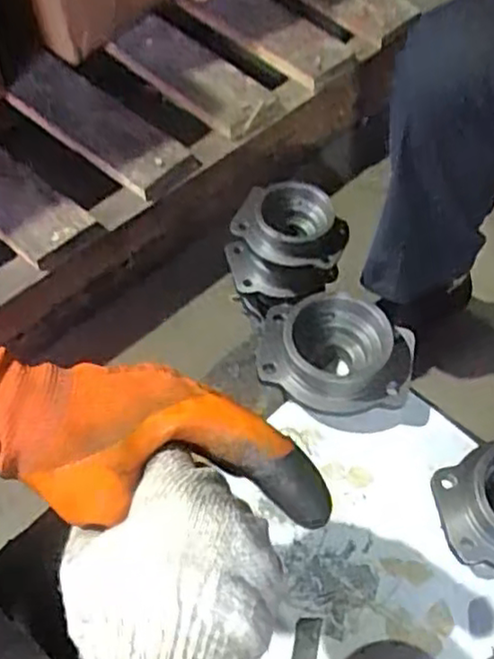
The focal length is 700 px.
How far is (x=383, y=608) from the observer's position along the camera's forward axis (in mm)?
473

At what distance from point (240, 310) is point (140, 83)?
33.6cm

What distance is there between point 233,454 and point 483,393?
26.31 inches

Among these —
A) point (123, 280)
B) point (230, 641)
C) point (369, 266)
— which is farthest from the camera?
point (123, 280)

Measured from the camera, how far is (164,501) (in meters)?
0.285

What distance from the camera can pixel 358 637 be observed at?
0.463m

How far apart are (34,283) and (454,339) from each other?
544mm

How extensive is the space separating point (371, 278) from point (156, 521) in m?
0.575

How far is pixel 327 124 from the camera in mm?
1042

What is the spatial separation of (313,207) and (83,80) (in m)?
0.384

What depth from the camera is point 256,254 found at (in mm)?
789

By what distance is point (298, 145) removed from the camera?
1041mm

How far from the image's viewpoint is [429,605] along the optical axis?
1.559ft

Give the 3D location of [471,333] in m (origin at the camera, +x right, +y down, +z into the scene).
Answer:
(0.302, 0.007, 0.945)

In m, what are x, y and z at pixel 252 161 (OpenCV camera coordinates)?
(0.009, -0.216, 0.977)

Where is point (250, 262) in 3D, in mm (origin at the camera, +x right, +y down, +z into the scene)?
(4, -71, 809)

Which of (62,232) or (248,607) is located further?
(62,232)

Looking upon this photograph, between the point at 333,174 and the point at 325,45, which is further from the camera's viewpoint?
the point at 333,174

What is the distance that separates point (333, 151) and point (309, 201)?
0.349 meters

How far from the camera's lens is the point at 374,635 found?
464 mm

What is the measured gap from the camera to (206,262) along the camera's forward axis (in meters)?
0.961

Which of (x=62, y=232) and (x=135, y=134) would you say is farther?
(x=135, y=134)

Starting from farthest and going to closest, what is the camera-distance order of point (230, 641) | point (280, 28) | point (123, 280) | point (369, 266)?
1. point (280, 28)
2. point (123, 280)
3. point (369, 266)
4. point (230, 641)
